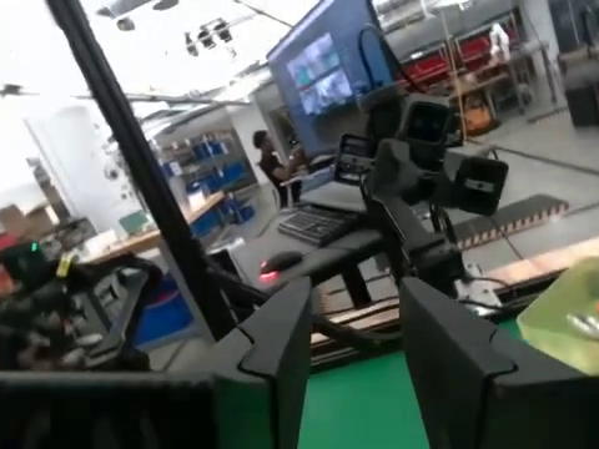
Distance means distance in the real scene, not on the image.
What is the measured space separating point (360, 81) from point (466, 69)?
15.562 ft

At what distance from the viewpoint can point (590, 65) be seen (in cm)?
428.0

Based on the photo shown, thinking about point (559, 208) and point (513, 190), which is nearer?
point (559, 208)

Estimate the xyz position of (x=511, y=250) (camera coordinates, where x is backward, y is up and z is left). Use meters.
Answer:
(-2.560, -0.166, -1.369)

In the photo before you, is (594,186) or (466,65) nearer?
(594,186)

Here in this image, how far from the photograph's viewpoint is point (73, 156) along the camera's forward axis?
3.989 meters

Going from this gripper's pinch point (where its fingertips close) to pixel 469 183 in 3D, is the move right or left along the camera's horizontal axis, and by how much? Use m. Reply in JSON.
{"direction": "right", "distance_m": 0.170}

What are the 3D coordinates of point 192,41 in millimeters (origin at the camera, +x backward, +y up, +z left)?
(-4596, 2056, 1196)

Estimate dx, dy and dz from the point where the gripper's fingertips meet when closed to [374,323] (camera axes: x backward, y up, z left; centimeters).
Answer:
(-61.7, -16.0, -12.2)

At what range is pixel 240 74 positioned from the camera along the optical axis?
187.07 inches

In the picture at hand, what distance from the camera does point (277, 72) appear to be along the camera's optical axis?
154.1 centimetres

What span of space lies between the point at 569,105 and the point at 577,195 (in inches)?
78.56

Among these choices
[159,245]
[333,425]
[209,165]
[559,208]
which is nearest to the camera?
[333,425]

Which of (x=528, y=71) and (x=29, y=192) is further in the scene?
(x=528, y=71)

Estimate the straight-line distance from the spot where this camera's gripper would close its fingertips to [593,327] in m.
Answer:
0.544

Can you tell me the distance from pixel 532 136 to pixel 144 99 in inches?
186.97

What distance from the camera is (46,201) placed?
12.514ft

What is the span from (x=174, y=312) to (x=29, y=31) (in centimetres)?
247.4

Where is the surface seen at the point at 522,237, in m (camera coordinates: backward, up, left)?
(-2.666, -0.089, -1.504)

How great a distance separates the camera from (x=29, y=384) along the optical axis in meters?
0.036

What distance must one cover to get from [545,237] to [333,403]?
2.481 meters

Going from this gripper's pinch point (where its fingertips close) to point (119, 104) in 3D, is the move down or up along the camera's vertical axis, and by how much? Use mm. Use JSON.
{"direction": "up", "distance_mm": 198}

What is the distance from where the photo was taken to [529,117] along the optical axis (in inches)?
204.35

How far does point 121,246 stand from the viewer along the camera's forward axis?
234.8cm

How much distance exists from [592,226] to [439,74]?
3.312 metres

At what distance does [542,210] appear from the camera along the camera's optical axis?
2911 millimetres

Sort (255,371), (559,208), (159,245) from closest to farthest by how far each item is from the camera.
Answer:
(255,371)
(159,245)
(559,208)
